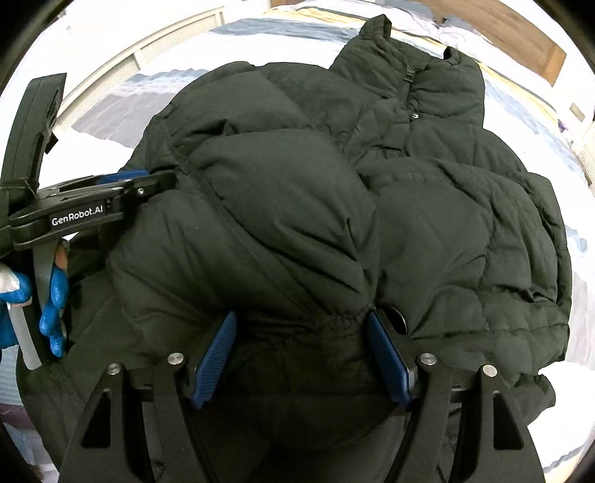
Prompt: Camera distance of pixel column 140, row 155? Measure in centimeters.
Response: 19.0 cm.

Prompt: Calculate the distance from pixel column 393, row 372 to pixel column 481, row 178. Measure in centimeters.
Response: 14.7 cm.

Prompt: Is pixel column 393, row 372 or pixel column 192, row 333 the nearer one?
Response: Pixel column 393, row 372.

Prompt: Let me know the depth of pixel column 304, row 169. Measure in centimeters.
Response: 10.2 cm.

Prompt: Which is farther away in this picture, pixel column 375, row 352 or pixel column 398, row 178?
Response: Pixel column 398, row 178.

